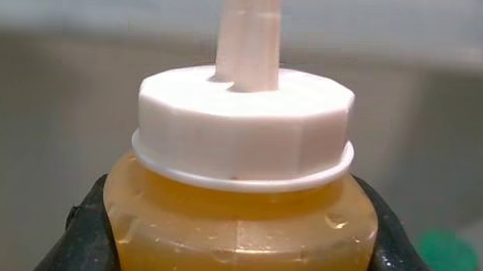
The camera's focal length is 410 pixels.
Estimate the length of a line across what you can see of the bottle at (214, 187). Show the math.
Real span ~ 4.3 cm
Opposite edges: (104, 197), (349, 175)
Apparent span = sqrt((349 - 104)**2 + (197 - 175)**2) = 246 px
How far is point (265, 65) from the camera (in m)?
0.061
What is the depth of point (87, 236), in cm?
6.4
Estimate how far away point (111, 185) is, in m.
0.071
